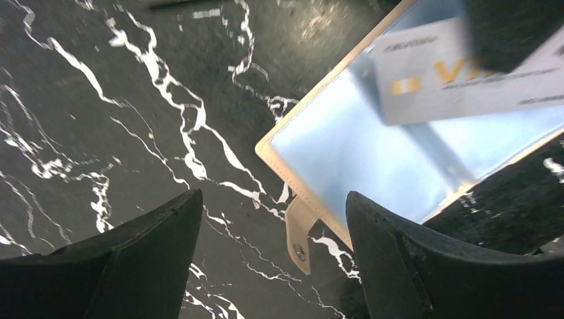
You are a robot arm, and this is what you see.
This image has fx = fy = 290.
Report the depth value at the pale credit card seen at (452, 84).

Roughly 12cm

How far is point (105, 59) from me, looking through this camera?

Roughly 19cm

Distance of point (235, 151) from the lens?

Roughly 19cm

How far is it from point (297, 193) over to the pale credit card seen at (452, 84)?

Roughly 10cm

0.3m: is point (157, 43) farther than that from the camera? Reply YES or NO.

NO

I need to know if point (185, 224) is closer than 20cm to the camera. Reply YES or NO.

YES

